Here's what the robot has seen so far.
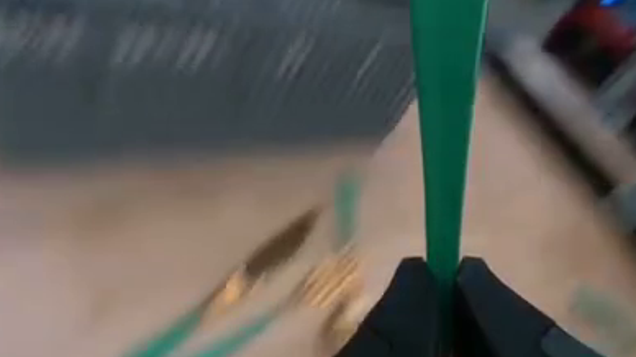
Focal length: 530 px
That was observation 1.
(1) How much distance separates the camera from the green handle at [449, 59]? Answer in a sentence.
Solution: The green handle at [449, 59] sits 3.0 in from the camera.
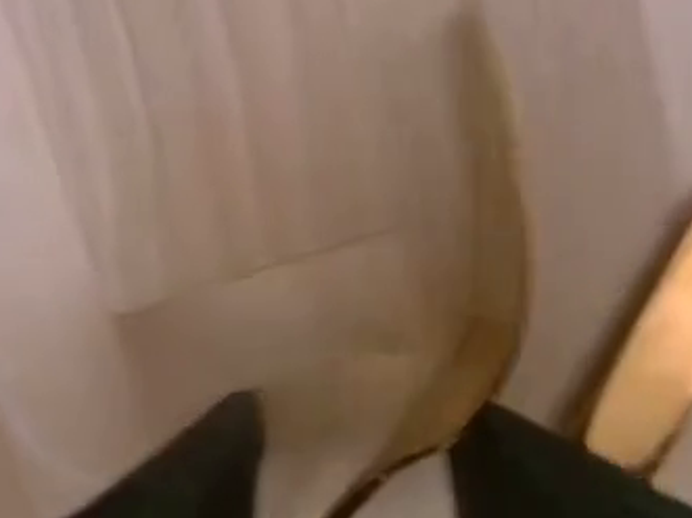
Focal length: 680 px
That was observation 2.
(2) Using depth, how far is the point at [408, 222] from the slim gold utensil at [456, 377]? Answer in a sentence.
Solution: The point at [408, 222] and the slim gold utensil at [456, 377] are 1.1 in apart.
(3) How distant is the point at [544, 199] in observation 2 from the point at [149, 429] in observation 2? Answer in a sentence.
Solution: The vector from the point at [149, 429] in observation 2 to the point at [544, 199] in observation 2 has a length of 2.9 in.
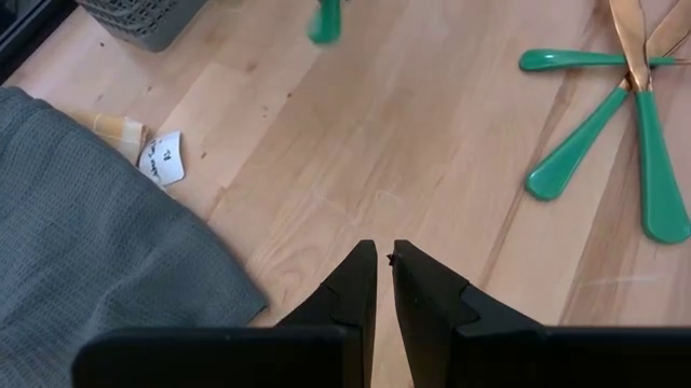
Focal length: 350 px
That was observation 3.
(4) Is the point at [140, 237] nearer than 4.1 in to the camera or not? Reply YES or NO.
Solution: NO
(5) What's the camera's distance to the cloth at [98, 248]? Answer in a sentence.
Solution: Seen from the camera, the cloth at [98, 248] lies at a depth of 9.4 in.
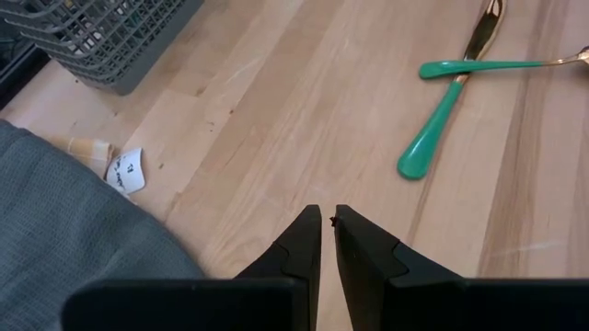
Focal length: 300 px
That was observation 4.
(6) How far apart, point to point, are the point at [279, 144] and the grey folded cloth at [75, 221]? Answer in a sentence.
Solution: The direct distance between the point at [279, 144] and the grey folded cloth at [75, 221] works out to 7.1 in.
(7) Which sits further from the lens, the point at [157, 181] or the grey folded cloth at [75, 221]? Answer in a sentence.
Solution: Between the point at [157, 181] and the grey folded cloth at [75, 221], the one that lies farther from the camera is the point at [157, 181].
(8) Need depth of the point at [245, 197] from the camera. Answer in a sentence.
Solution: The point at [245, 197] is at a depth of 10.1 in.
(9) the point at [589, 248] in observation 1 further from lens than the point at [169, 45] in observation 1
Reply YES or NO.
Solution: YES
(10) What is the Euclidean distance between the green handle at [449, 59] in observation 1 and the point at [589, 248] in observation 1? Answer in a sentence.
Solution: From the green handle at [449, 59] in observation 1 to the point at [589, 248] in observation 1 it is 22.4 in.
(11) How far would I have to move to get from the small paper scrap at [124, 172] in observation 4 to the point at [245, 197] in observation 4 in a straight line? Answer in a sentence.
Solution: Going straight from the small paper scrap at [124, 172] in observation 4 to the point at [245, 197] in observation 4 covers 5.0 in.
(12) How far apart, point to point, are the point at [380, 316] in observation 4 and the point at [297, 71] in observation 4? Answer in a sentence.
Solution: The distance separating the point at [380, 316] in observation 4 and the point at [297, 71] in observation 4 is roughly 11.1 in.
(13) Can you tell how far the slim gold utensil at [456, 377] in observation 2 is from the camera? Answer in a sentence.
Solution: The distance from the camera to the slim gold utensil at [456, 377] in observation 2 comes out to 4.4 in.
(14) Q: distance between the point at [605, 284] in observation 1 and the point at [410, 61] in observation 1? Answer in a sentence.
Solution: The real-world distance between the point at [605, 284] in observation 1 and the point at [410, 61] in observation 1 is approximately 13.0 in.
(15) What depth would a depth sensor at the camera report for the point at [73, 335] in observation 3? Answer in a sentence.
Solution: Judging by eye, the point at [73, 335] in observation 3 is 8.1 in from the camera.
